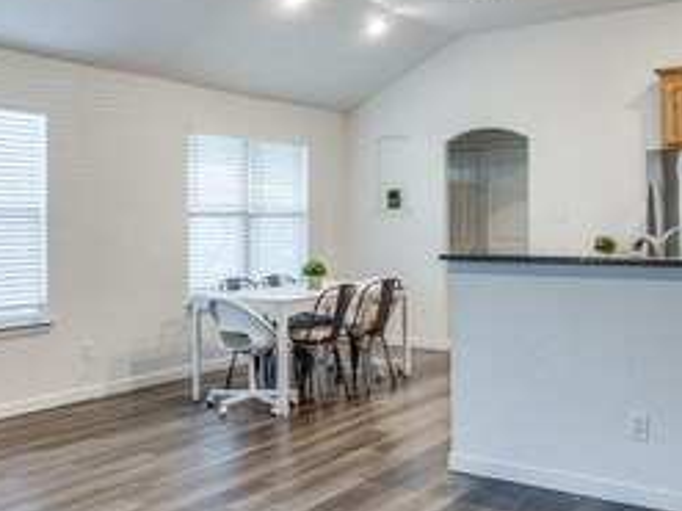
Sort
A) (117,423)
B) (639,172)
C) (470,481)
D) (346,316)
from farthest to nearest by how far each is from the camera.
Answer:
(639,172), (346,316), (117,423), (470,481)

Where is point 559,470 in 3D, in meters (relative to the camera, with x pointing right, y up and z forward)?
(1.02, -1.05, 4.30)

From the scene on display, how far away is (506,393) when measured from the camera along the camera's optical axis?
4.42 m

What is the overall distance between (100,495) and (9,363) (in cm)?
201

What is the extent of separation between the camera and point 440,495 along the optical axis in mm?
4132

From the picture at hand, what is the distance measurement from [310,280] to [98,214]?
2.00m

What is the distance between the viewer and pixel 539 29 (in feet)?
26.4

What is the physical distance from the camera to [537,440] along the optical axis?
436cm

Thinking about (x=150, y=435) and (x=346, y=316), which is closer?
(x=150, y=435)

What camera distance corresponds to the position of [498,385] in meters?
4.43

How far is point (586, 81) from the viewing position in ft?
25.7

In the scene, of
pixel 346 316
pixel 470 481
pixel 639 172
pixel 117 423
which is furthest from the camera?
pixel 639 172

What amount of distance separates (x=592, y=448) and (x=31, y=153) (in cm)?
406

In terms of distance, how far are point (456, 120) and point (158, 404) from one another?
431cm

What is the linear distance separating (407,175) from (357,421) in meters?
3.90

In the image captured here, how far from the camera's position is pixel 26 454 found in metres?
4.56

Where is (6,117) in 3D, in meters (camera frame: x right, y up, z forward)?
(-2.36, 0.98, 5.53)

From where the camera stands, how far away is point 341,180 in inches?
364

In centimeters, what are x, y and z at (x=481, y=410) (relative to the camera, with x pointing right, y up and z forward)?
(69, -79, 448)

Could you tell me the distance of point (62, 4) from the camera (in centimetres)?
512

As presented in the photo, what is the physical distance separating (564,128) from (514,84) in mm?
657

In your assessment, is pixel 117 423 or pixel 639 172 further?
pixel 639 172

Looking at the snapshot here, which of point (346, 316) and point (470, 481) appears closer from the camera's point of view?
point (470, 481)
